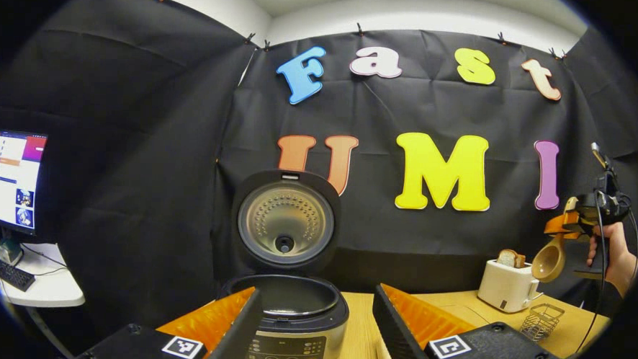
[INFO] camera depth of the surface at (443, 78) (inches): 28.8
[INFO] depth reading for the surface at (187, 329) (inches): 2.9
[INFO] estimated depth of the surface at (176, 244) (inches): 28.7
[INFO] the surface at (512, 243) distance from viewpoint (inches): 20.9
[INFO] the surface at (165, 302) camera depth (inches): 24.7
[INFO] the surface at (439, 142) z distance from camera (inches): 27.3
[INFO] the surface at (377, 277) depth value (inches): 27.0
